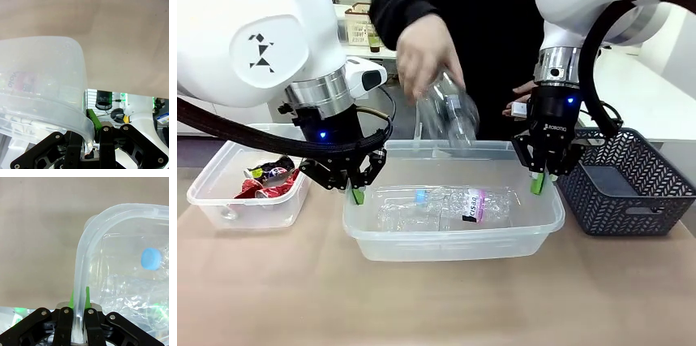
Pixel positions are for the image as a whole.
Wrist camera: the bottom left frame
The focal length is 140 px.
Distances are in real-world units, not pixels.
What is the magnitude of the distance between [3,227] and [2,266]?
10.2 cm

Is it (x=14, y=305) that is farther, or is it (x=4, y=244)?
(x=14, y=305)

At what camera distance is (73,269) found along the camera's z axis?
0.351 m

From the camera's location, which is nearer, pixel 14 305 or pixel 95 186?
pixel 95 186

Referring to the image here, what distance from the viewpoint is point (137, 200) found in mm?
319

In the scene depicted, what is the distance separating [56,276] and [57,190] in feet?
0.693

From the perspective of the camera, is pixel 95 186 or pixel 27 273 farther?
pixel 27 273

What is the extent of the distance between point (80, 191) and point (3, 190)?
0.185 m

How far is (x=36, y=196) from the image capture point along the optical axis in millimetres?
280

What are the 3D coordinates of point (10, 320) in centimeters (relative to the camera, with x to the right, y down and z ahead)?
(-28.2, 23.3, 45.9)

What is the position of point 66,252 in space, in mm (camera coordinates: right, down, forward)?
(-42, -22, 334)

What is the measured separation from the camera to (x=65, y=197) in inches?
11.49

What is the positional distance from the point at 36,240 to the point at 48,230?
0.037 metres

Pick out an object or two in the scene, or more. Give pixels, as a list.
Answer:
- blue-capped bottle (150, 258)

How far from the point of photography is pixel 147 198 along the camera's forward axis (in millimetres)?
321

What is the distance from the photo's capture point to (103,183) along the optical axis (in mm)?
294

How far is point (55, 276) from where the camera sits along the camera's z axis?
350 millimetres

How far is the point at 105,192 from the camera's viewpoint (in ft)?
0.990
